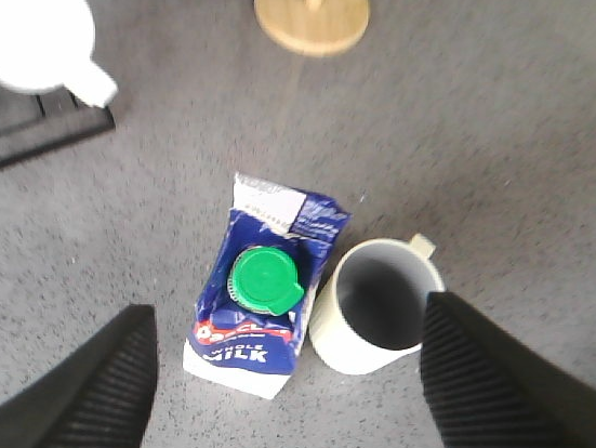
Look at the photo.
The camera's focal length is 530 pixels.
Does the point at 159,120 or the point at 531,21 sit farther from the camera?
=> the point at 531,21
Does the point at 551,28 or the point at 302,365 sit farther from the camera?
=> the point at 551,28
Does the point at 17,145 or the point at 316,99 sit farther from the camera?
=> the point at 316,99
In this picture, how far from the camera is the point at 142,155?
=> around 0.499 metres
Length of the straight line joining the point at 551,28 and the point at 159,120?
=> around 0.495 metres
